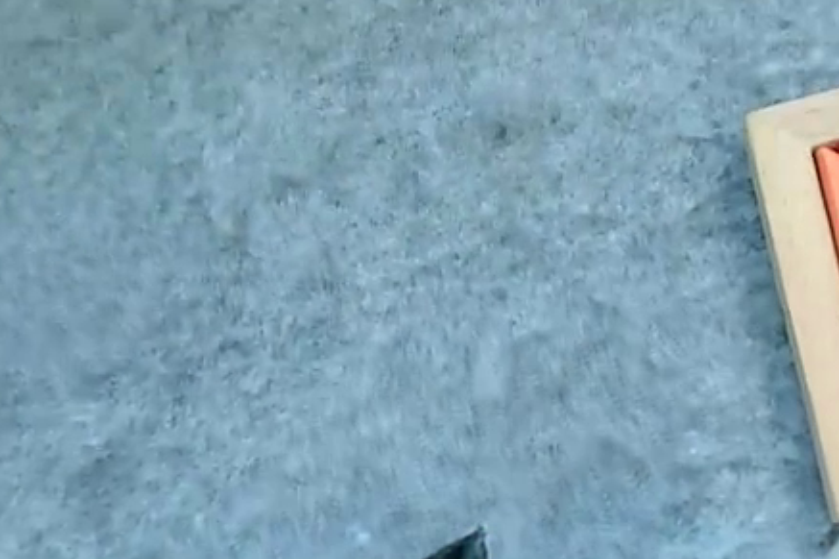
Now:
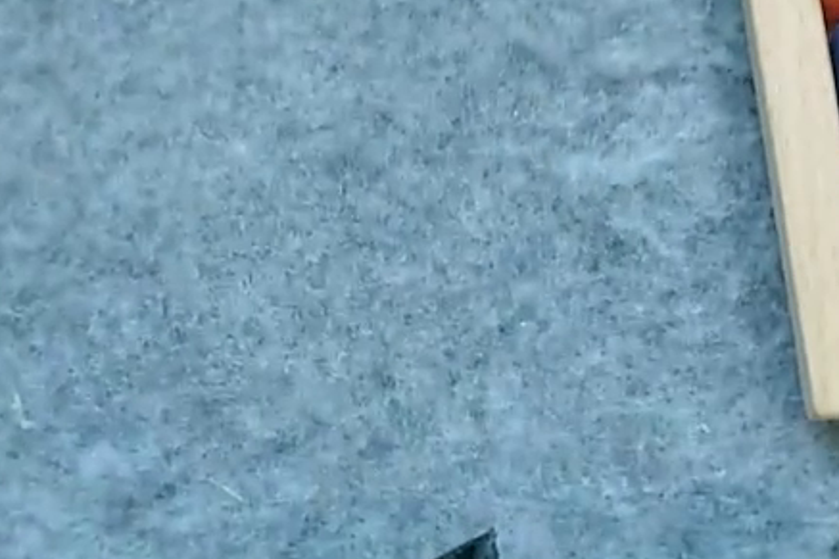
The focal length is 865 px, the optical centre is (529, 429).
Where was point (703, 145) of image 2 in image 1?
[783, 530]
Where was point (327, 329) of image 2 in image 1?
out of view
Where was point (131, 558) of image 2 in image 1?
out of view
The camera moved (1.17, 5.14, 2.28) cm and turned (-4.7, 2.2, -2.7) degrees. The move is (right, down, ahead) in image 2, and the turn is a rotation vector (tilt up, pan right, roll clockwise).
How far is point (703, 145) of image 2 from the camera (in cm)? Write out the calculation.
In image 1: (783, 530)
Lens distortion: small
Corrected for the turn = (783, 530) rotated by (4.7, -2.2, 2.7) degrees = (742, 469)
Parallax in y = 469 - 145 = 324 px
Pixels from centre = 469 - 429 = 40 px
Depth = (focal length · move down - pixels from centre · move ahead) / parallax = (865 · 5.14 - 40 · 2.28) / 324 = (4446.1 - 91.2) / 324 = 4354.9 / 324 = 13.4 cm
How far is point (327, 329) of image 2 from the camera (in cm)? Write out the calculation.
In image 1: out of view, so can't triangulate
Depth by eye ≈ 14.2 cm
